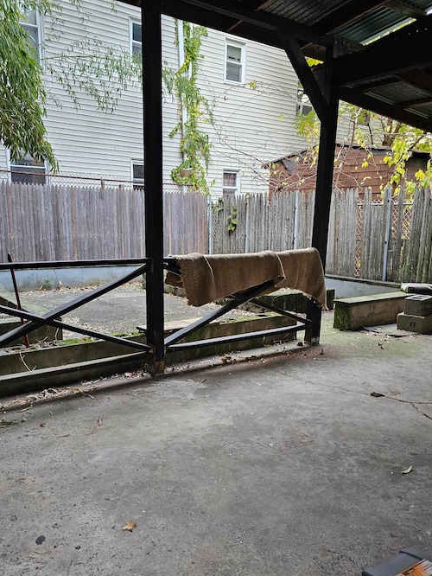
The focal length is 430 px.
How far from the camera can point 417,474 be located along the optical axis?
8.49ft

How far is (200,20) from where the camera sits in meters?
4.43

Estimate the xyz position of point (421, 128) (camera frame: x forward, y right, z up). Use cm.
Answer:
(672, 301, 233)

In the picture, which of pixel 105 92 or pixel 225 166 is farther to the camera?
pixel 225 166

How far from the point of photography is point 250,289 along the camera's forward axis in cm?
462

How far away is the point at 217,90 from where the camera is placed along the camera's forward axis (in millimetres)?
13771

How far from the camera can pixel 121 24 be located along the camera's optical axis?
12.1m

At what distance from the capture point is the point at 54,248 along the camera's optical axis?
9.99 meters

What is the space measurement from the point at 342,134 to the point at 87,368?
50.8 ft

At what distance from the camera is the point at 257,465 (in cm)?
261

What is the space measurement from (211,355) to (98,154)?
8835mm

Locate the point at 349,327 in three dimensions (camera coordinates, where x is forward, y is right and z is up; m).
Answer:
(6.41, 1.95, -0.59)

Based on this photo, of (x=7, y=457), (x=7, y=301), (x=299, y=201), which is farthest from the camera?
(x=299, y=201)

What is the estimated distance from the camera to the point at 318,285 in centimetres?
508

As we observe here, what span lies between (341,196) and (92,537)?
827 cm

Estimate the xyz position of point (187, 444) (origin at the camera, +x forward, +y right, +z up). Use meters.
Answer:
(2.85, -0.20, -1.06)

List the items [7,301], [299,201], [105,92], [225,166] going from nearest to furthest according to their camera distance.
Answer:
1. [7,301]
2. [299,201]
3. [105,92]
4. [225,166]

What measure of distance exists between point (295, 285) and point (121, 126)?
934cm

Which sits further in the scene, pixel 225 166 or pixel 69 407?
pixel 225 166

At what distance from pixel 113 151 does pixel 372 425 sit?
1095 cm

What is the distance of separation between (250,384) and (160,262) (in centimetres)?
144

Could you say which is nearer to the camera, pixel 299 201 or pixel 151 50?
pixel 151 50

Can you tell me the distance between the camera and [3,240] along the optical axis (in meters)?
9.40
